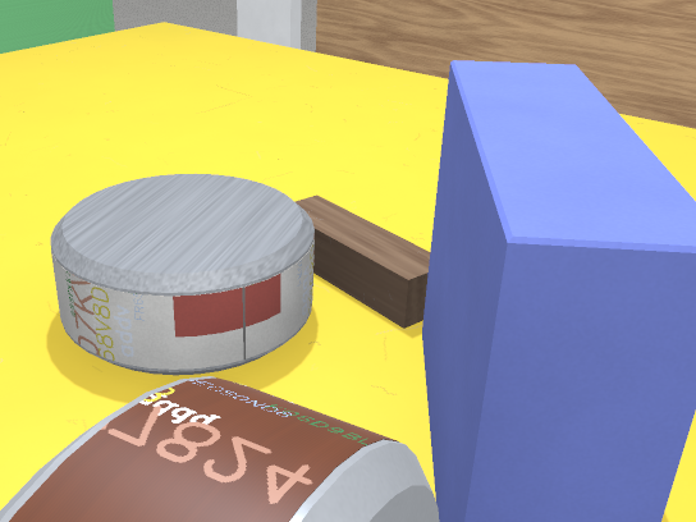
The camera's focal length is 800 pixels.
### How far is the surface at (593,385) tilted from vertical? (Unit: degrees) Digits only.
0

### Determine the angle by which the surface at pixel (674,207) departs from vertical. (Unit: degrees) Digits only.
90

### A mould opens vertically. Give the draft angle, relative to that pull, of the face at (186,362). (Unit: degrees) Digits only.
1

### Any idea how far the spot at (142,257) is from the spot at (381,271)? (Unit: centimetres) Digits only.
8.1

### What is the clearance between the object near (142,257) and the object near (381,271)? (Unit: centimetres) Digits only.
0.9

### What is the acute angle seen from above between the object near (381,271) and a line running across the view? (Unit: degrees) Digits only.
49

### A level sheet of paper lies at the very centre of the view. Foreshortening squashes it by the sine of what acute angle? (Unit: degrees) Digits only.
27

